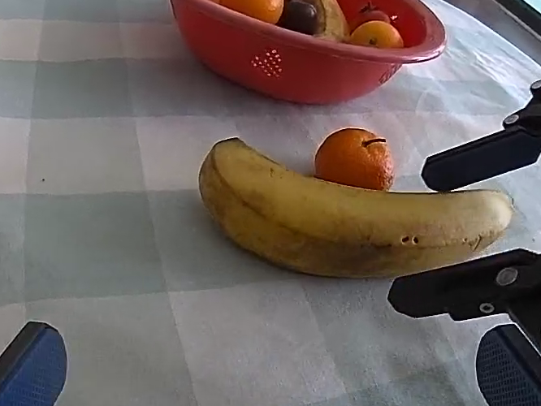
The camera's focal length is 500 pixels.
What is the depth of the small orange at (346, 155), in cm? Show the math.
Actual size ≈ 3.7 cm
Opposite edges: (317, 151), (393, 163)
Size in the image = √((393 - 317)² + (163 - 151)²) = 77 px
Depth = focal length × actual size / size in the image = 500 × 3.7 / 77 = 24.0 cm
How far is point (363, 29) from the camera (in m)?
0.30
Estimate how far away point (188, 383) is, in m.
0.16
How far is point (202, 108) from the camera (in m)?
0.27
